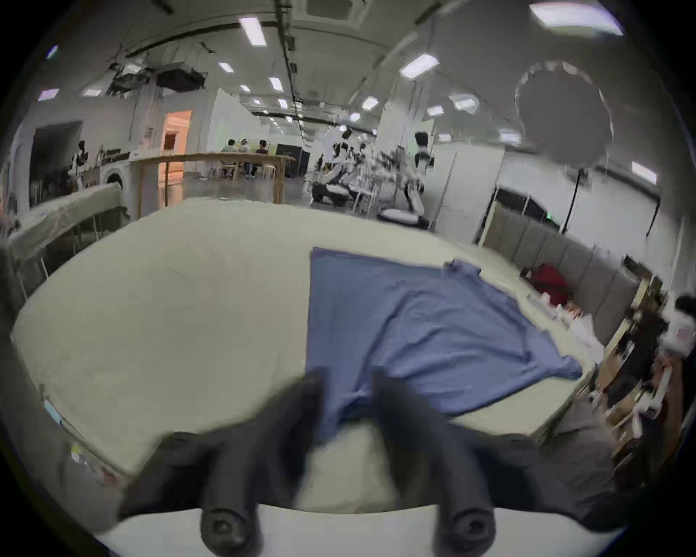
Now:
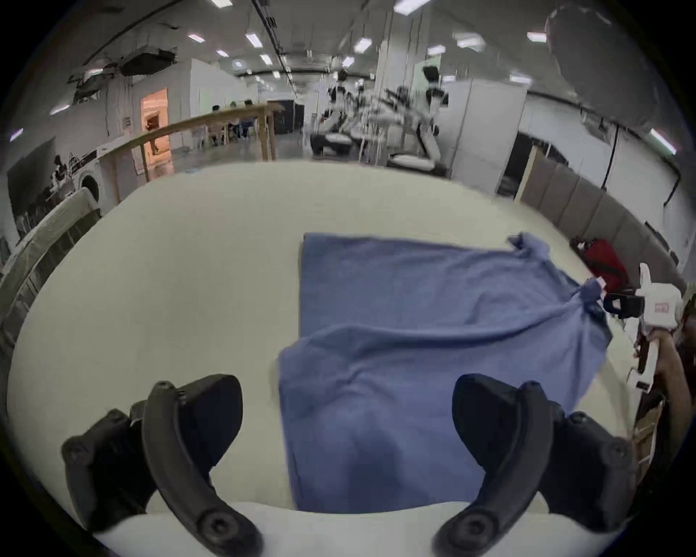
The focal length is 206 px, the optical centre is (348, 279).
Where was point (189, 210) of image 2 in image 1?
[235, 228]
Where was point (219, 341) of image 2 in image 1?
[270, 280]
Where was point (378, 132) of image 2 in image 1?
[373, 188]
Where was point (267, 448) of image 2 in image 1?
[290, 311]
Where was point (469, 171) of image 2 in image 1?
[451, 225]
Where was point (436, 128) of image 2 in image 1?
[422, 187]
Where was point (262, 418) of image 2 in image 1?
[289, 303]
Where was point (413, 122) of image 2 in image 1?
[402, 181]
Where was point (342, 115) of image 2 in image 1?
[342, 169]
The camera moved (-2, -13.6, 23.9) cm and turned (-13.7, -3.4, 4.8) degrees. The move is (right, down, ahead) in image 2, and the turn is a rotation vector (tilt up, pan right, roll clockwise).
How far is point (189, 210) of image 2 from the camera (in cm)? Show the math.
Same point in image 1: (235, 228)
Lens distortion: too large to triangulate
Depth ~ 34.4 cm
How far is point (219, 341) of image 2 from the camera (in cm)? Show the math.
Same point in image 1: (270, 280)
Lens distortion: too large to triangulate
Depth ~ 15.8 cm
